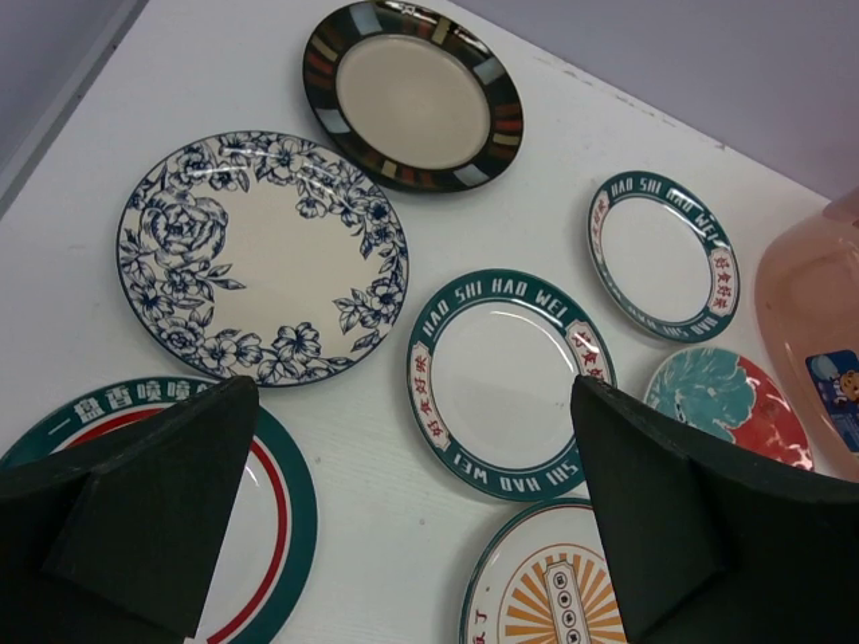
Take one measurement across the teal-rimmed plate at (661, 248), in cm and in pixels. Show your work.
True span ≈ 19.6 cm
Edge pixels: (611, 179), (715, 334)
Apparent span = √((715 − 611)² + (334 − 179)²) = 187 px
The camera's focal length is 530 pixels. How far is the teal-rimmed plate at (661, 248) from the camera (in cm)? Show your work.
Depth = focal length × true span ÷ apparent span = 530 × 19.6 ÷ 187 = 55.6 cm
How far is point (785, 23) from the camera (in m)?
0.538
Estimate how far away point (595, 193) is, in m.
0.536
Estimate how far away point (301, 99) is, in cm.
48.0
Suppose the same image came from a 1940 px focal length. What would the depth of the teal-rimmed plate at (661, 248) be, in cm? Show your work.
Depth = focal length × true span ÷ apparent span = 1940 × 19.6 ÷ 187 = 203.3 cm
